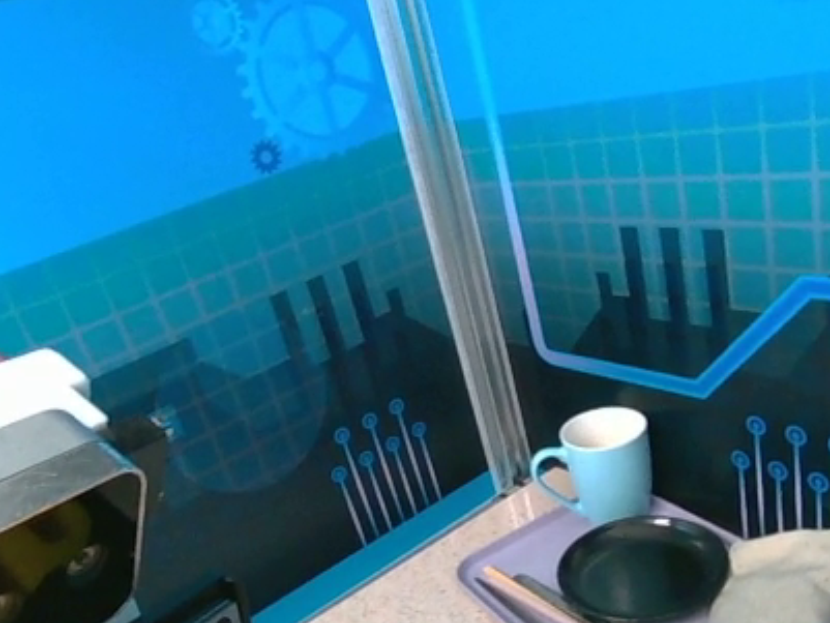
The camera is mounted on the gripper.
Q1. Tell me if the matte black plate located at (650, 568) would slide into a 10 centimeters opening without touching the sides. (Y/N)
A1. N.

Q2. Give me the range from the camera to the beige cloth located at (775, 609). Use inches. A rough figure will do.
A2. 24 inches.

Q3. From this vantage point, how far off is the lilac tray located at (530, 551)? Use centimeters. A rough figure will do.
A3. 81 centimeters.

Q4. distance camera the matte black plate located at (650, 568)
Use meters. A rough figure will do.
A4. 0.74 meters.

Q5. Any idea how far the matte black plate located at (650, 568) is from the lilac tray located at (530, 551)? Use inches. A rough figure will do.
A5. 5 inches.

